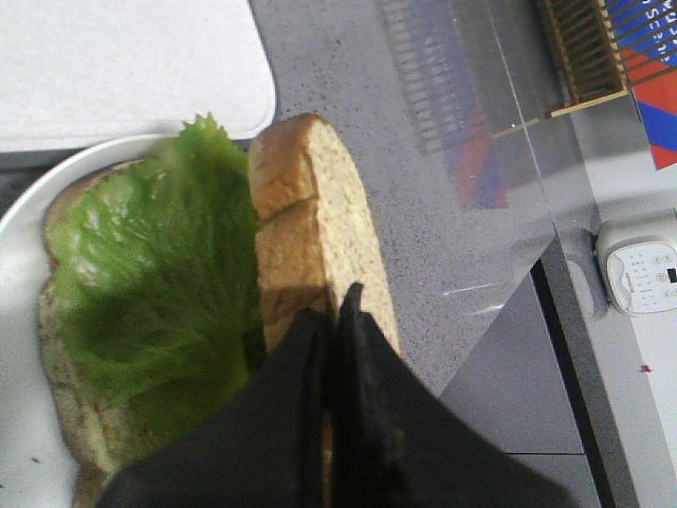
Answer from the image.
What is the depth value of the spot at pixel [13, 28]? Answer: Approx. 17.7 cm.
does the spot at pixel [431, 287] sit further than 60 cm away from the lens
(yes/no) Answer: No.
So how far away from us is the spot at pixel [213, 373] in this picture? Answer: Approx. 16.8 cm.
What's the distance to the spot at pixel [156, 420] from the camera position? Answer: Approx. 16.0 cm.
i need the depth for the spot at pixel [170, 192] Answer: Approx. 17.8 cm.
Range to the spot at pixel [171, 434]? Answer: Approx. 16.1 cm.
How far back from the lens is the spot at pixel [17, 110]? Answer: Approx. 17.1 cm.
